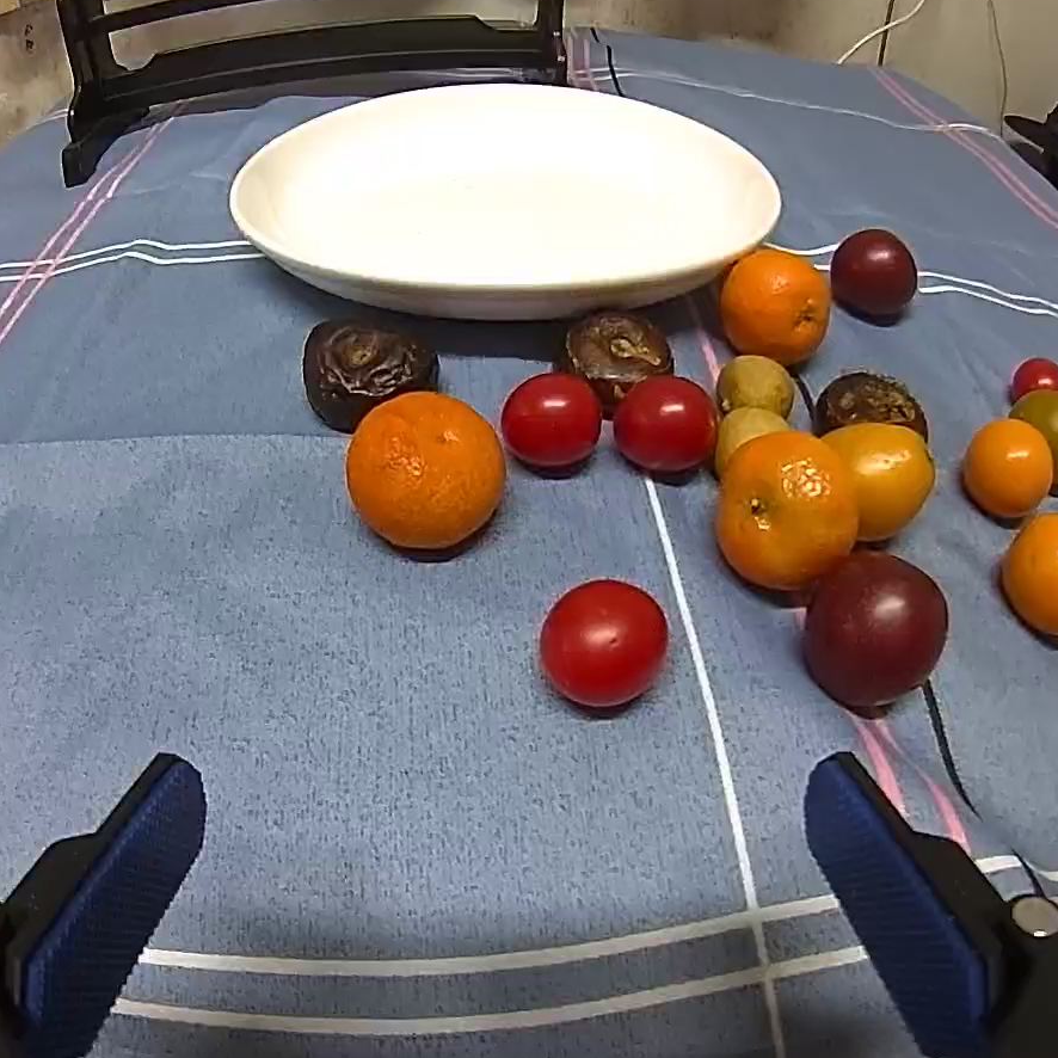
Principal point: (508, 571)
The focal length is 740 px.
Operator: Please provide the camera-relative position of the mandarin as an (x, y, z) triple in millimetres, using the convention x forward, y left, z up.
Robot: 180, -73, 12
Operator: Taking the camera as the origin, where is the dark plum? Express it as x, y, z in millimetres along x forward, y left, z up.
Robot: 159, -89, -17
